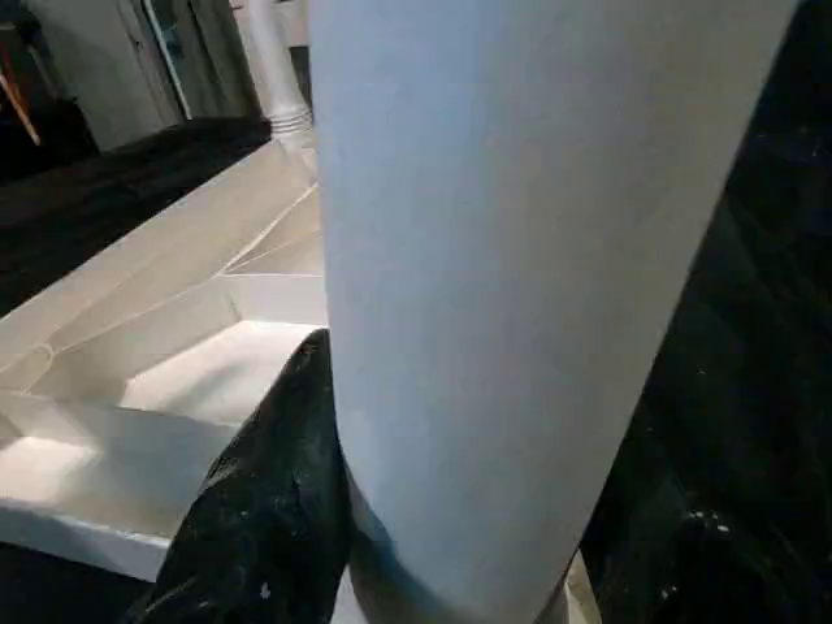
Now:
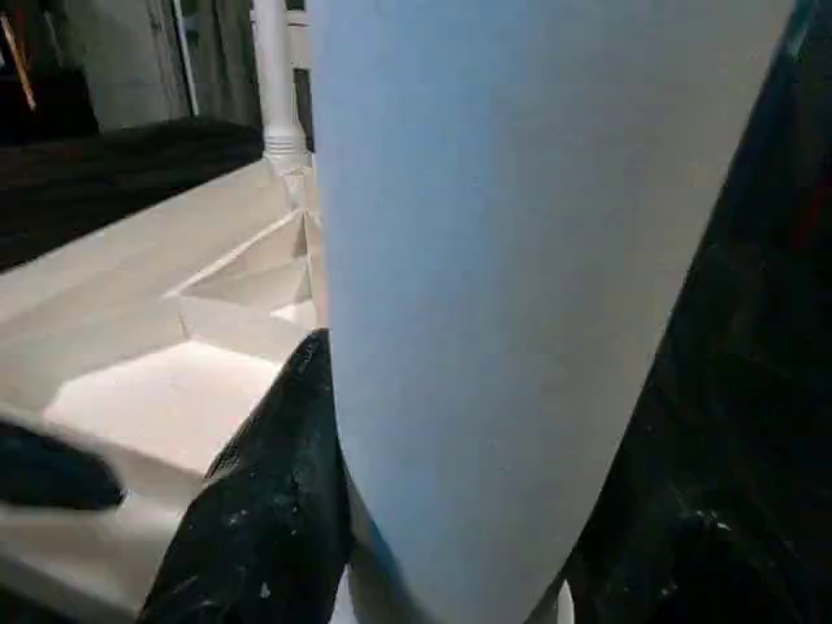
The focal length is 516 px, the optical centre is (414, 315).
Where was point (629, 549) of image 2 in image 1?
on the gripper
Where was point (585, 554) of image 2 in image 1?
on the gripper
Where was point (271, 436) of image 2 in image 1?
on the gripper
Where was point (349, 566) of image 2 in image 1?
on the gripper
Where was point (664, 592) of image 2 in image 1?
on the gripper
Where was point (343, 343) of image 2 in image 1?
on the gripper
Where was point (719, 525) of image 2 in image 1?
on the gripper
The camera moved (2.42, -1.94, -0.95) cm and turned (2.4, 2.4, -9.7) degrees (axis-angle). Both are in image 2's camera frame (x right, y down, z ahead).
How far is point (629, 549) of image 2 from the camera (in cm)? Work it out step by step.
Match in image 1: it moves with the camera, so can't triangulate
Estimated depth ≈ 6.5 cm
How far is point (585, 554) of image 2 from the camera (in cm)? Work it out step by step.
Match in image 1: it moves with the camera, so can't triangulate
Estimated depth ≈ 7.5 cm
